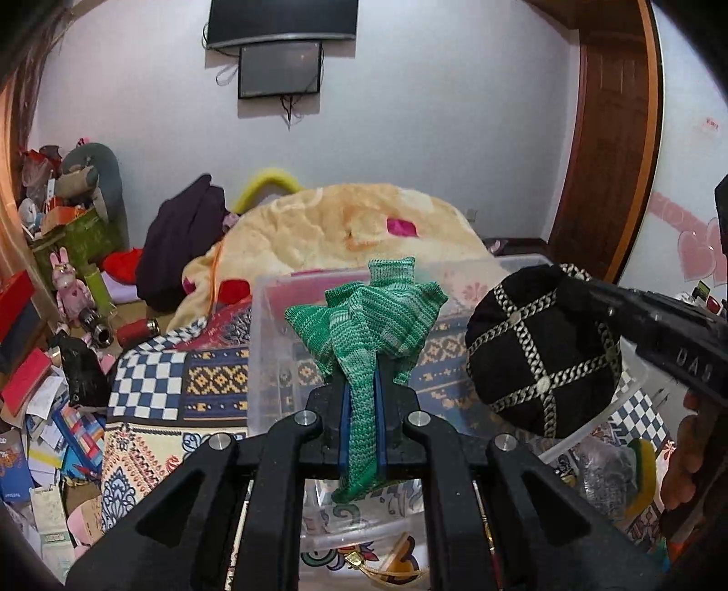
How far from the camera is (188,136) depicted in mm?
1052

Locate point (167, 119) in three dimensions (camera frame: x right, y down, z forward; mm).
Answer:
(-1009, -893, 949)

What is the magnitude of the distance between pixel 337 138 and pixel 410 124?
419 millimetres

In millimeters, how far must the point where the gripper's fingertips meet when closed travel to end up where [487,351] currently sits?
80

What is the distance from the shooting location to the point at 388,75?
1136mm

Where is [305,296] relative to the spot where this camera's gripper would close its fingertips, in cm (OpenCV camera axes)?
(-4.1, -3.3, 6.1)

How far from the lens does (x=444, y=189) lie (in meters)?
1.621

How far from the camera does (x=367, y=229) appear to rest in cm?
68.6

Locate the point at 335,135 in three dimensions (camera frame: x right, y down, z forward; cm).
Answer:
(-15.0, -82.6, 128.5)

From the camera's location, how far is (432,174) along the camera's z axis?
5.070 feet

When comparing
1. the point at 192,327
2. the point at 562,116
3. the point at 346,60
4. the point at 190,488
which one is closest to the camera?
the point at 190,488

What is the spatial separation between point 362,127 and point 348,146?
0.129 m

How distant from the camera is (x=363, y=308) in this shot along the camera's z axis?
120mm

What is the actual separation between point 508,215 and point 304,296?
210.4 centimetres

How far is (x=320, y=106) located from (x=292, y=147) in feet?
0.870

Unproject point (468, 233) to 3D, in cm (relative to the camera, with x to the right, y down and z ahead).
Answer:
(30.9, -17.9, 77.6)

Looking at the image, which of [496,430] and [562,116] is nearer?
[496,430]

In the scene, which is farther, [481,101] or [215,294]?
[481,101]

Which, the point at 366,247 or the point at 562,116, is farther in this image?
the point at 562,116

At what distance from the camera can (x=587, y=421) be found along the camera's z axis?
0.105 meters

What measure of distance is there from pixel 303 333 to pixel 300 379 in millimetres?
97

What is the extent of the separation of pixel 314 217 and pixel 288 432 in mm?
682

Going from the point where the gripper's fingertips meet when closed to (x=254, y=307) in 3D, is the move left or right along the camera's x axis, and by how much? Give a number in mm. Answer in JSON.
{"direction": "left", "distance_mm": 65}

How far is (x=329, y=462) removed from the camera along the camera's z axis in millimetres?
65

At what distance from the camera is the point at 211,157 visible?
45.78 inches

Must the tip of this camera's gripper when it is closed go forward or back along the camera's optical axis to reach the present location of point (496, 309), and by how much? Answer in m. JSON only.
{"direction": "forward", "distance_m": 0.032}

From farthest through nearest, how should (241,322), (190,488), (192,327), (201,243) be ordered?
(201,243) → (192,327) → (241,322) → (190,488)
